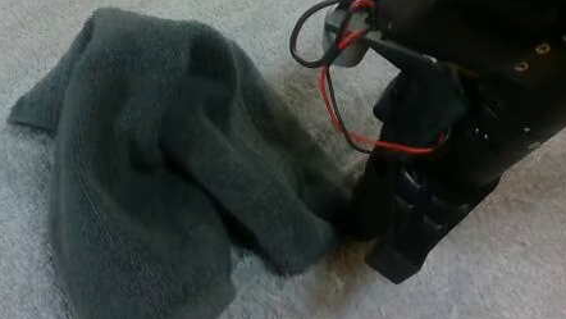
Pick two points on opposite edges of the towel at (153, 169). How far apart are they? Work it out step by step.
Real size ≈ 15.4 cm
Edges: (50, 236), (273, 94)
Apparent size = √((273 − 50)² + (236 − 94)²) = 264 px
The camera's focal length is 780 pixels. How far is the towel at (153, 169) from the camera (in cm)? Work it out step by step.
Depth = focal length × real size / apparent size = 780 × 15.4 / 264 = 45.5 cm
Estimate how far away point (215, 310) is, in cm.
40.1
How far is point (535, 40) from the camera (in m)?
0.26
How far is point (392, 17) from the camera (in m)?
0.29
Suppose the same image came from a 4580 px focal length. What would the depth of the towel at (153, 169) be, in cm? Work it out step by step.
Depth = focal length × real size / apparent size = 4580 × 15.4 / 264 = 267.2 cm
